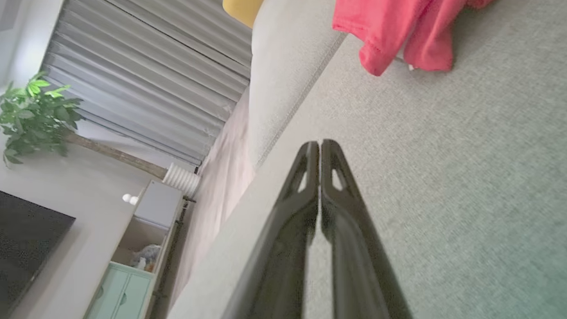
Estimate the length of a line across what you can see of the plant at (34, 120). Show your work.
Real size ≈ 72.9 cm
Opposite edges: (4, 134), (80, 101)
Size in the image = √((80 - 4)² + (134 - 101)²) = 83 px
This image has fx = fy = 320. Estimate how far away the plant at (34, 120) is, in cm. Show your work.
Distance = focal length · real size / size in the image = 320 · 72.9 / 83 = 281.1 cm
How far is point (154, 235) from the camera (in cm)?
271.3
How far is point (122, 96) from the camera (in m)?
3.745
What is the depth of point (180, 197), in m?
3.122
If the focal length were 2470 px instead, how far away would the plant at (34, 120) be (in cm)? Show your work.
Distance = focal length · real size / size in the image = 2470 · 72.9 / 83 = 2169.4 cm
